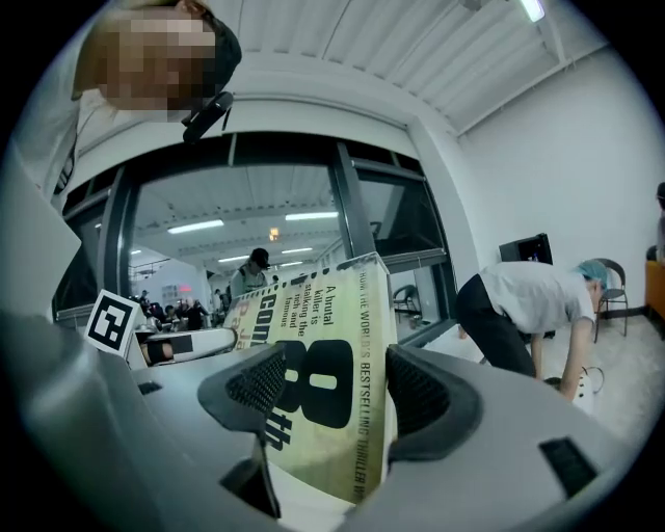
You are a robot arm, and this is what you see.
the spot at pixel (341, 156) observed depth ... 1.096 m.
